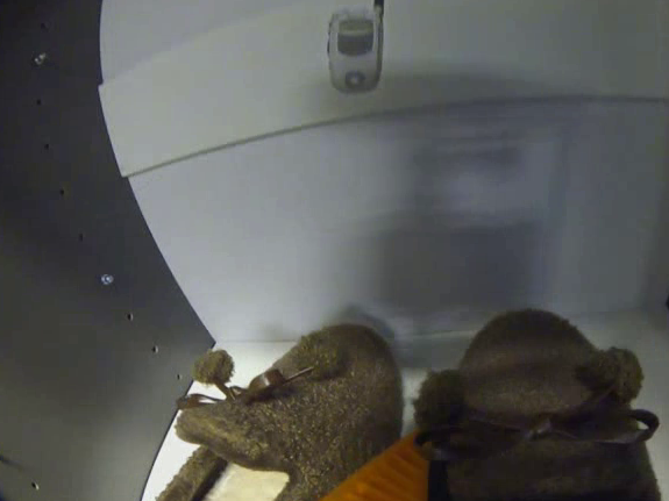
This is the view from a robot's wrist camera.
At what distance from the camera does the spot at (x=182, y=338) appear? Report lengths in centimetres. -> 26.5cm.
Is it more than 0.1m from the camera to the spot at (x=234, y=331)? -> Yes.
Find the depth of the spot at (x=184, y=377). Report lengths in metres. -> 0.258m.
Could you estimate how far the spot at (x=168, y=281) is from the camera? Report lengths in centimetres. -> 25.8cm.
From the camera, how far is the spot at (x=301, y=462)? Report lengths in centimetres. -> 12.1cm.
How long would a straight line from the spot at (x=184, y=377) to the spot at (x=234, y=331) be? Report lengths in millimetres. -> 58mm.
